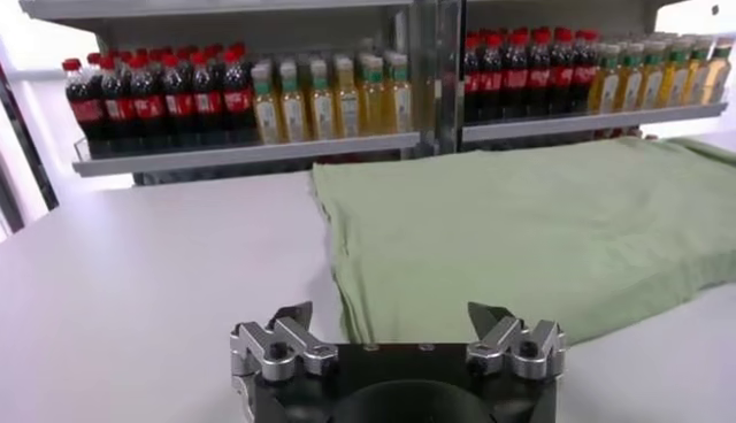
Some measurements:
The photo places point (630, 54) at a depth of 1071 millimeters.
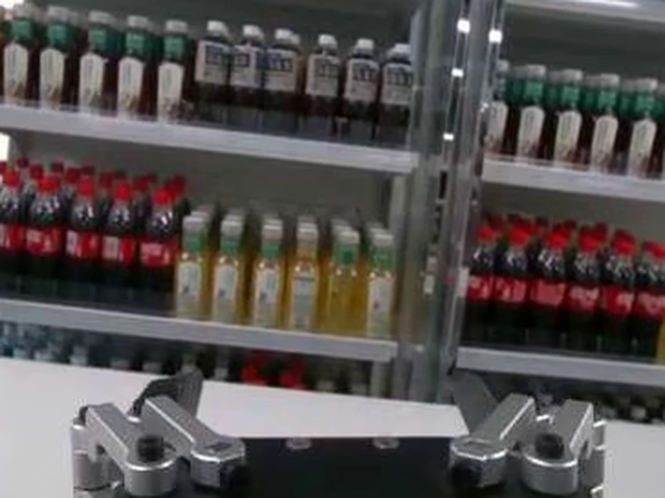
The photo places point (577, 290) at a depth of 1194 millimeters.
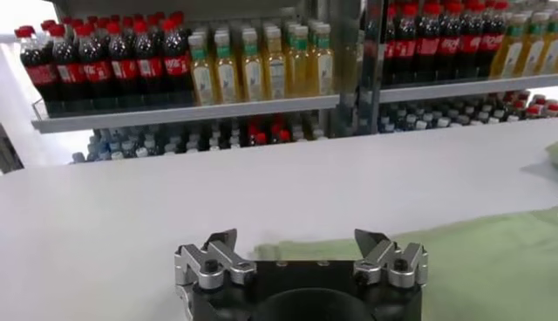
The photo places point (270, 77) at a depth of 847 millimeters.
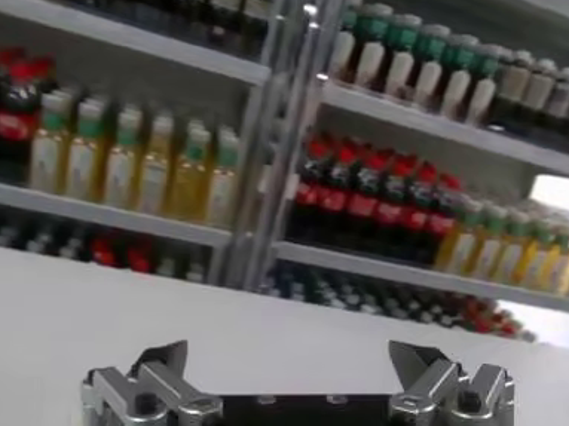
The photo places point (387, 181) at a depth of 1157 millimeters.
